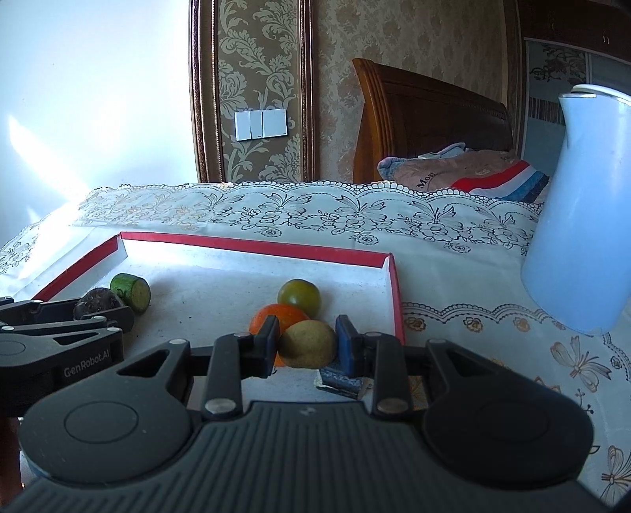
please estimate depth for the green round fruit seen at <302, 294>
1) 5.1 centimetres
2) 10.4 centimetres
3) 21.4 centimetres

3

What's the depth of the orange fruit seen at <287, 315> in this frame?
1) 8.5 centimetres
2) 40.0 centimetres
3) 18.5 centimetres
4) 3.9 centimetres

3

